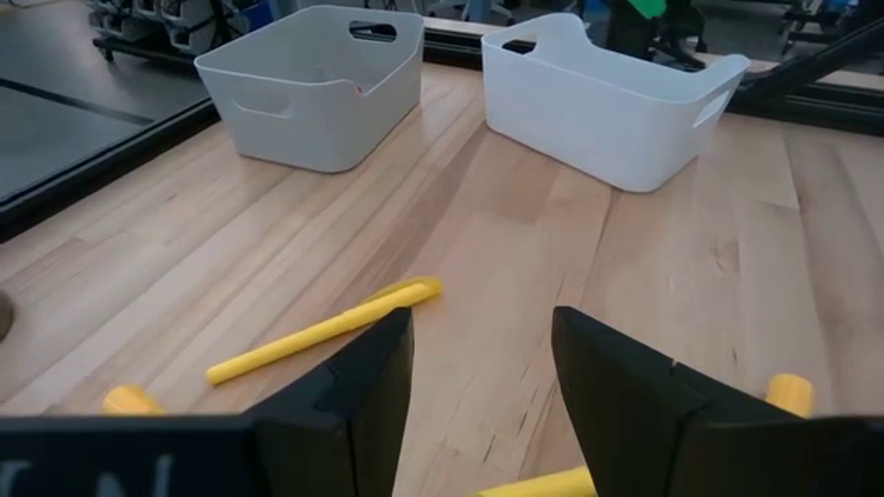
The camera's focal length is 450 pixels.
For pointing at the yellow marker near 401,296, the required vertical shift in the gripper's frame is down.
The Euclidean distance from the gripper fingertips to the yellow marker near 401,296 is 0.16m.
